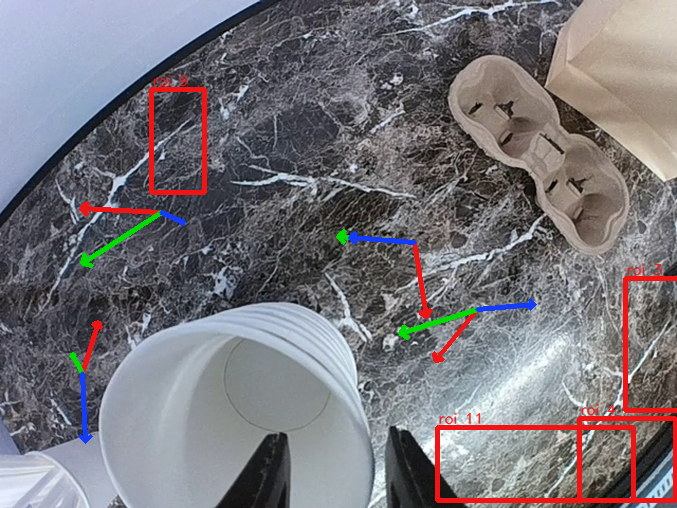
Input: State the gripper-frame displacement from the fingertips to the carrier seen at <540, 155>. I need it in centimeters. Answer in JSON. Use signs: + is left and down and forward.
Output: {"left_cm": -18.7, "down_cm": -5.5, "forward_cm": 23.4}
